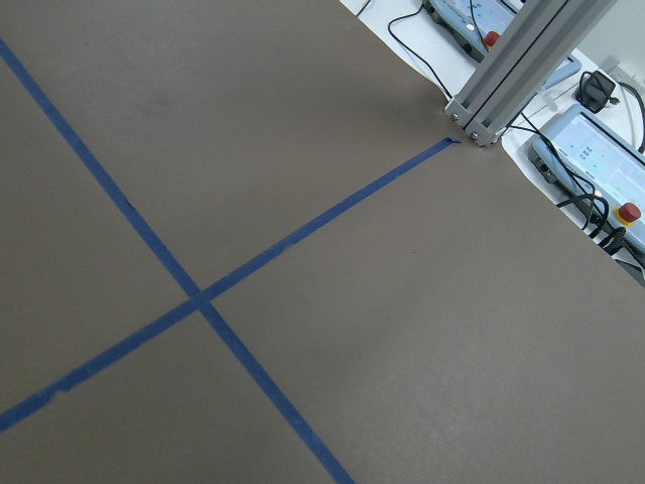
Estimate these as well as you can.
nearest to cam (point (219, 425)|point (269, 73))	Point (219, 425).
distance from camera to point (196, 199)	14.9 inches.
distance between point (378, 209) and point (124, 85)	10.1 inches.
